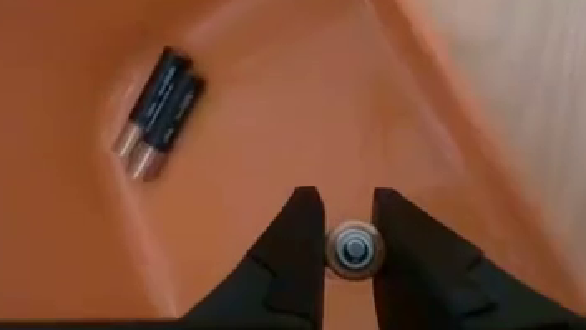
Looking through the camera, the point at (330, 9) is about 177 millimeters away.
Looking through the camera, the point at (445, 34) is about 161 millimeters away.
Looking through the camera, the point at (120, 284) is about 194 millimeters away.
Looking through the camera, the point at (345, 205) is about 172 millimeters away.
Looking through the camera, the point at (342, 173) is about 173 millimeters away.
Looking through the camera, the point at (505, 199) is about 150 millimeters away.
